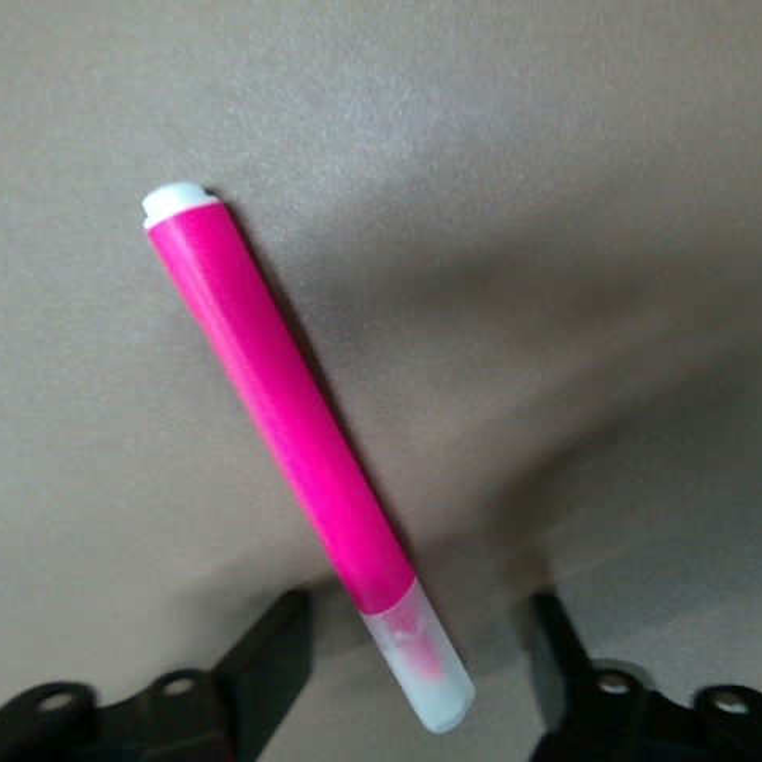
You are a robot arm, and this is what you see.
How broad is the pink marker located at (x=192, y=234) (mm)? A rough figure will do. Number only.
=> 14
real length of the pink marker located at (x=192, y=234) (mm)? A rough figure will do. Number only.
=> 130
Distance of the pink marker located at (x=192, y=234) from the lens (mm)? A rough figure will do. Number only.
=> 112
